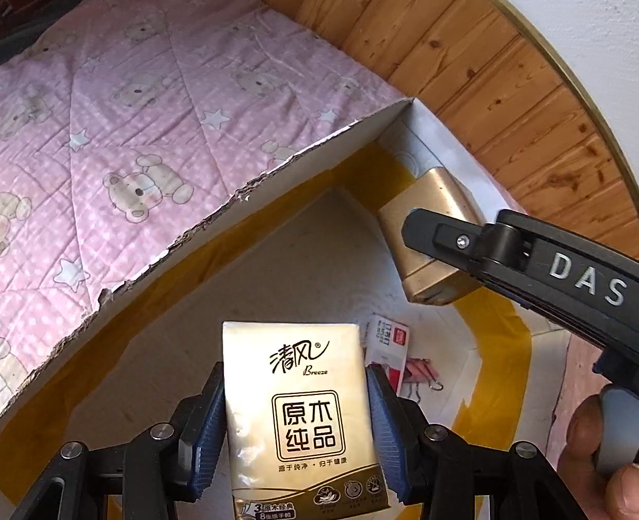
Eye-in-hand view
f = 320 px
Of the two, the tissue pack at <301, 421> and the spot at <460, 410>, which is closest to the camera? The tissue pack at <301, 421>.
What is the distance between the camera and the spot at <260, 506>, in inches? Roughly 2.9 inches.
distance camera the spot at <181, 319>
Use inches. Roughly 7.4 inches.
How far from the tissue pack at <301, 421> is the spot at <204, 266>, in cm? Roughly 8.6 centimeters.
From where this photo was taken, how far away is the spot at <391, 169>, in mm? Roughly 234 millimeters.
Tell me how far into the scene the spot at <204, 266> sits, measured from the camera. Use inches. Roughly 5.7 inches.
